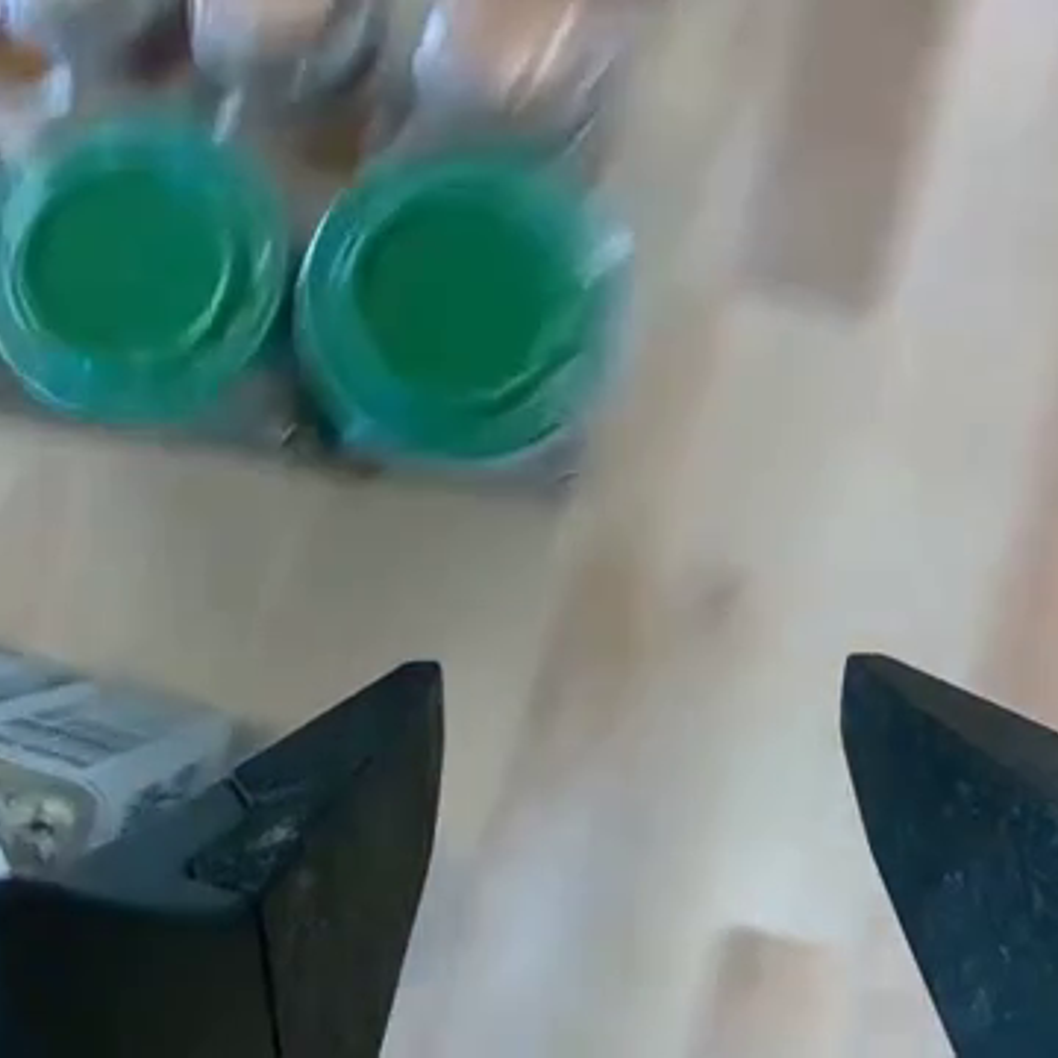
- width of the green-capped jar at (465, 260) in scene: 1.6 in
